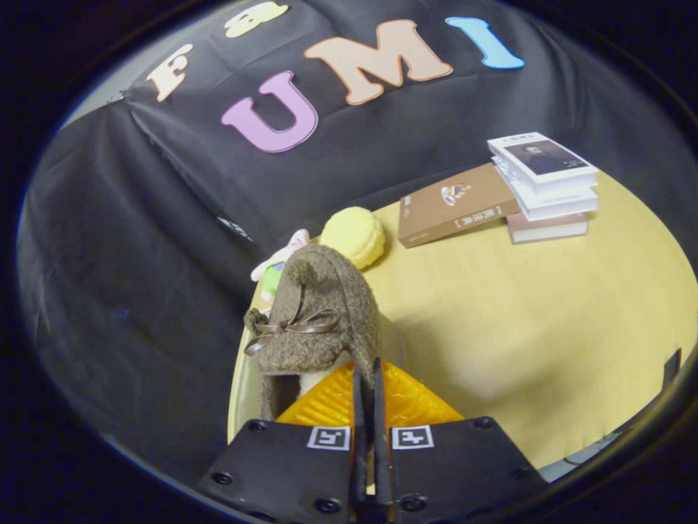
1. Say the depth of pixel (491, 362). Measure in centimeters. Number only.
27.9
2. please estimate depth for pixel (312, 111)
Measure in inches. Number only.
23.7
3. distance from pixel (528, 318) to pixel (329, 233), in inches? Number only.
17.5
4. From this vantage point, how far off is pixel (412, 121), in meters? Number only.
0.599
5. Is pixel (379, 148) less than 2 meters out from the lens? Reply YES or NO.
YES
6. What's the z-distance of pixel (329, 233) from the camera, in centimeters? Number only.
53.7
